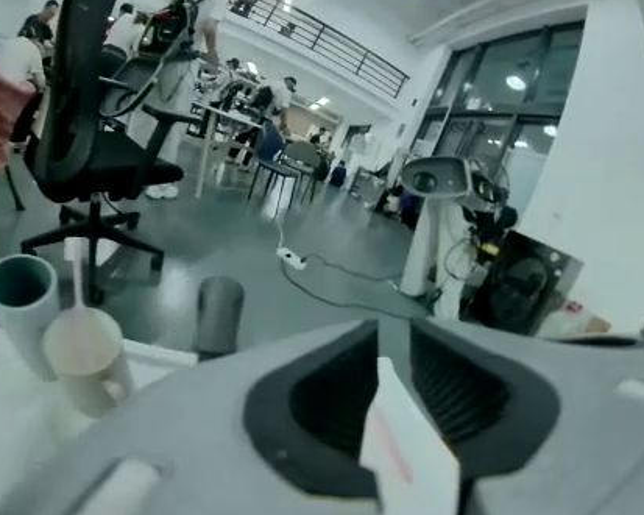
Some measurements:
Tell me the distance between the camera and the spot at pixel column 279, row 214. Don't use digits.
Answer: eight feet
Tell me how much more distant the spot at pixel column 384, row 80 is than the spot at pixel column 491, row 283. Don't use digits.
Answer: ten feet
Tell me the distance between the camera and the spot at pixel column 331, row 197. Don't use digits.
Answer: fourteen feet
